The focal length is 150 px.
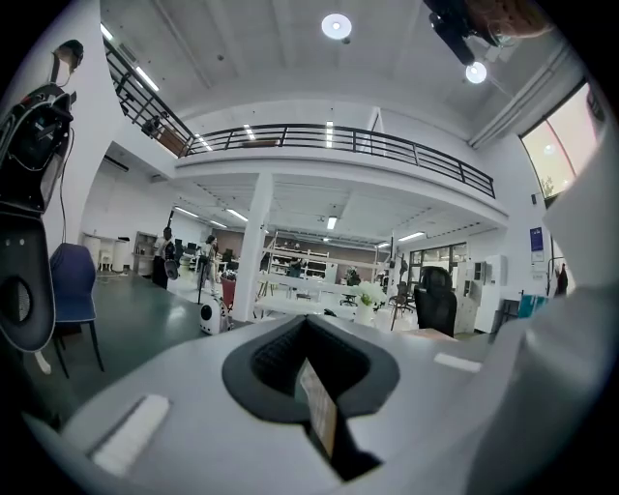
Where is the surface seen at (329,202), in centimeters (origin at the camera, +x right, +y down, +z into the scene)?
(58.2, -110.0, 361.8)

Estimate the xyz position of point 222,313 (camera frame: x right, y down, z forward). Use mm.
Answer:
(-1020, 836, 1552)

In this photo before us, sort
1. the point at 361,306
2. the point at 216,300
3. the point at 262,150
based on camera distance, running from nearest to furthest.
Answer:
1. the point at 361,306
2. the point at 216,300
3. the point at 262,150

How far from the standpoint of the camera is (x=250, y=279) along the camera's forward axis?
200.9 centimetres

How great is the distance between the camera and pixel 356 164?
2.088 m

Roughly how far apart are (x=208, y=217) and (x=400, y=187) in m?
7.747

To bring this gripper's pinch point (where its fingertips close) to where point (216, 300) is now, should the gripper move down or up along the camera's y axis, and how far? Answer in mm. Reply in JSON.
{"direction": "down", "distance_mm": 616}

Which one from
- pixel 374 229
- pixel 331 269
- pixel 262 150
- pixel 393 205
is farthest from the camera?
pixel 331 269

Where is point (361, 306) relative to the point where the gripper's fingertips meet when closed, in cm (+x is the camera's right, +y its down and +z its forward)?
(22.7, 21.1, 46.9)

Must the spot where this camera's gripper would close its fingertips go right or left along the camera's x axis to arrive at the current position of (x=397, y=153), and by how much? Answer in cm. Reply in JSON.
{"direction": "right", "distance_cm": 176.2}

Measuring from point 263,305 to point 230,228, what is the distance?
6.941m

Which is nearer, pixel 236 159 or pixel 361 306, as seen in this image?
pixel 361 306

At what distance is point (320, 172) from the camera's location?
84.10 inches

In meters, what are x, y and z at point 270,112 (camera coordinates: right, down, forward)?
(-1.346, -4.971, 4.253)

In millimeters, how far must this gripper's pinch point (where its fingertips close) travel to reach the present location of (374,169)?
2581

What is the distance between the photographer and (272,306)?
6.968 ft

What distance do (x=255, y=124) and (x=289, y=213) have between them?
4.115m

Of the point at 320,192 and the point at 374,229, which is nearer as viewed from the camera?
the point at 320,192

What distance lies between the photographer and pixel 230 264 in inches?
273.39

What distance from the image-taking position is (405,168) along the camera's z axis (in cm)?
194.5

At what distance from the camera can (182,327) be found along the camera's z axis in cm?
136.9

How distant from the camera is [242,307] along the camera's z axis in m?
1.955

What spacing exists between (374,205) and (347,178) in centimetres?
175.6

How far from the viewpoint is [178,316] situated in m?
1.566

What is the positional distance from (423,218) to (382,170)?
2310 mm

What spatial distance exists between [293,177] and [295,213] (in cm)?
246.5

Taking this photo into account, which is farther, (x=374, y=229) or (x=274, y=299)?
(x=374, y=229)
